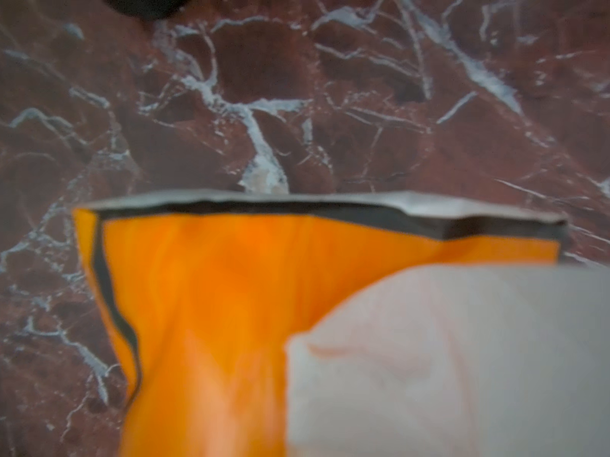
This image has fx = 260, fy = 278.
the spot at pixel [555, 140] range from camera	0.113 metres
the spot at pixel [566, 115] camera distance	0.112 metres
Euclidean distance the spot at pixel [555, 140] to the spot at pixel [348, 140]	0.097 metres
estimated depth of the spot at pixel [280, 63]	0.120 metres
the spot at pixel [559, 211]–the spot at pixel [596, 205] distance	0.017 metres
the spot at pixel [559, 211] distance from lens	0.115 metres
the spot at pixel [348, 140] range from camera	0.119 metres
